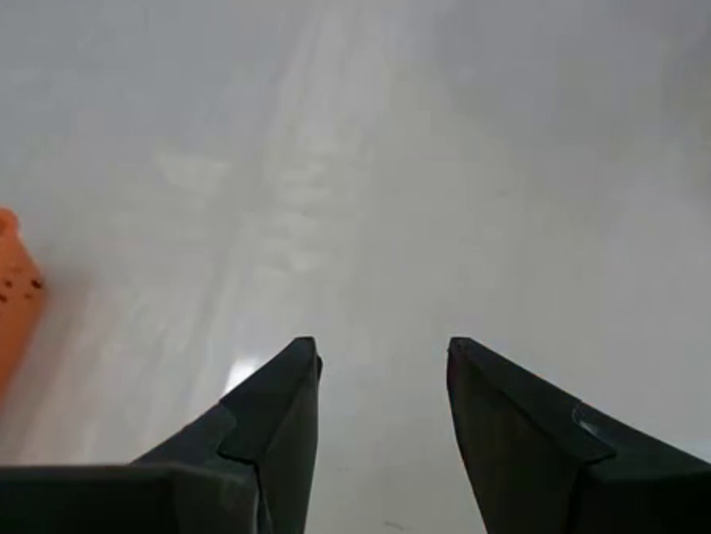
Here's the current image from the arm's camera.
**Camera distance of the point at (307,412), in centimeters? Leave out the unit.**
8.7

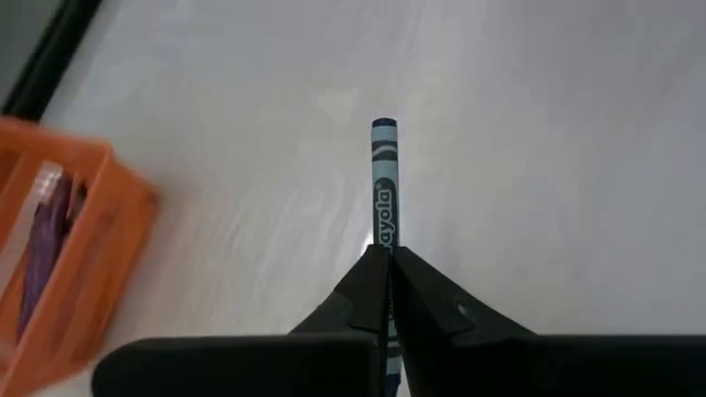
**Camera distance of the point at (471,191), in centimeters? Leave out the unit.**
19.2

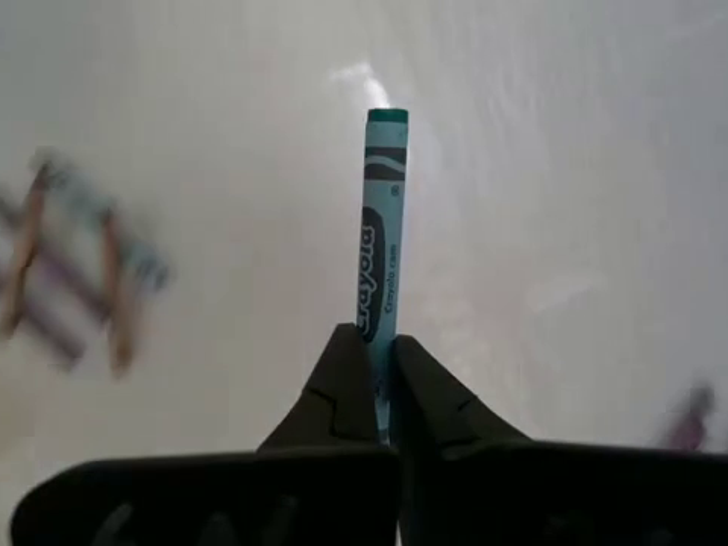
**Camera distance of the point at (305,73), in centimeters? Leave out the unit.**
28.9

